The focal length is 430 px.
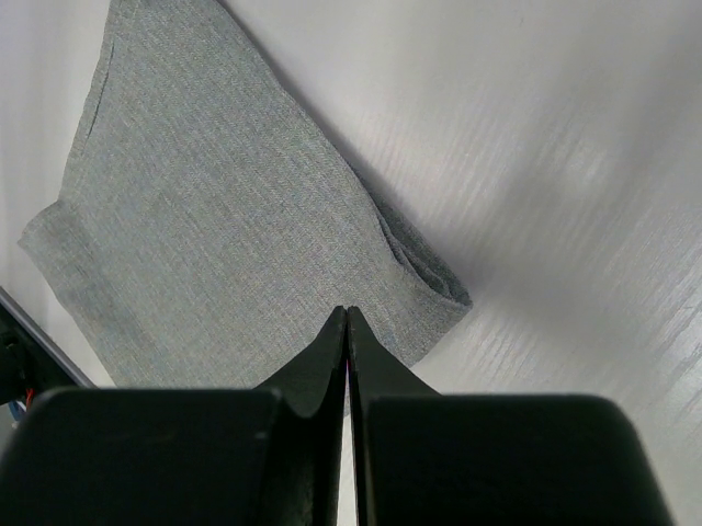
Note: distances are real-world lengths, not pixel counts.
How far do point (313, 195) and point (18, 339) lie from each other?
0.39 m

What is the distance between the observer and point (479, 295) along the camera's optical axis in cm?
16.8

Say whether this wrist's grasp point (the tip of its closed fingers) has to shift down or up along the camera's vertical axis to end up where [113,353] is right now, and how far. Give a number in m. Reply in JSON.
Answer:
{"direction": "down", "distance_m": 0.054}

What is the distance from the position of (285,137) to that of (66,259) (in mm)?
254

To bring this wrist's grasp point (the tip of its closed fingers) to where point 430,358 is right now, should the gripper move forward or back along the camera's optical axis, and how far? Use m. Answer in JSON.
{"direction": "forward", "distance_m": 0.036}

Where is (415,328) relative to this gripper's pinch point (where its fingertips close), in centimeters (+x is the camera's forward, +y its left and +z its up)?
(3.6, -3.0, -1.0)

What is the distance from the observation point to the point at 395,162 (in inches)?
6.90

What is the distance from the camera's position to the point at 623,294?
0.466ft

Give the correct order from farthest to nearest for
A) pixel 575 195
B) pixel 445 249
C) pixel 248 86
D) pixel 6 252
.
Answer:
1. pixel 6 252
2. pixel 248 86
3. pixel 445 249
4. pixel 575 195

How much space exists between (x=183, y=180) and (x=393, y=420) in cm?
24.3

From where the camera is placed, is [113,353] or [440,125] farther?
[113,353]

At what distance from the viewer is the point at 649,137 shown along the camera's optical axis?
0.13 metres

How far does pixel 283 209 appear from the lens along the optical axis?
211 millimetres

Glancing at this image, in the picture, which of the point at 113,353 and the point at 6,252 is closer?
the point at 113,353

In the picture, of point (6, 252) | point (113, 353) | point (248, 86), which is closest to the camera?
point (248, 86)

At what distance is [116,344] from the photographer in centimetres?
33.3

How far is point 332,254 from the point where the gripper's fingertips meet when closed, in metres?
0.06

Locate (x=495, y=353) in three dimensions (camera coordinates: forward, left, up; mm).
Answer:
(170, -57, -36)

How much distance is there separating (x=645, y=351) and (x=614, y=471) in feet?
0.46

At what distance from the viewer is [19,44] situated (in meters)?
0.31

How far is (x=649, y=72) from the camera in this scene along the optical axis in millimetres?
126

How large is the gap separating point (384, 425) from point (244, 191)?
0.674ft

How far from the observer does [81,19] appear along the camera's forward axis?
0.880ft

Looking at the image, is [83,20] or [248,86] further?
[83,20]

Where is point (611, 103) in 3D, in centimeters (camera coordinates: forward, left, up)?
(13.2, -8.1, 5.0)

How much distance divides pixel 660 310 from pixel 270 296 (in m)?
0.17

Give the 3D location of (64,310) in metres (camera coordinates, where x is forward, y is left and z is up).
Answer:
(0.374, 0.253, -0.042)
